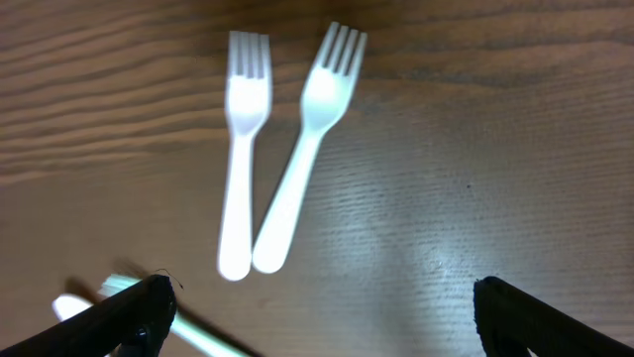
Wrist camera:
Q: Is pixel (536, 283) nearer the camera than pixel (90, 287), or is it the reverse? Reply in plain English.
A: Should be pixel (536, 283).
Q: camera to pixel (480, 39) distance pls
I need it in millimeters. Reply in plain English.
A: I'd say 168mm.
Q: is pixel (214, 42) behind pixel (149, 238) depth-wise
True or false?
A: false
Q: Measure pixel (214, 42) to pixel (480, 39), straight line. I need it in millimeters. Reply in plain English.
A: I get 146mm.
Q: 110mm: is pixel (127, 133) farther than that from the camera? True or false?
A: true
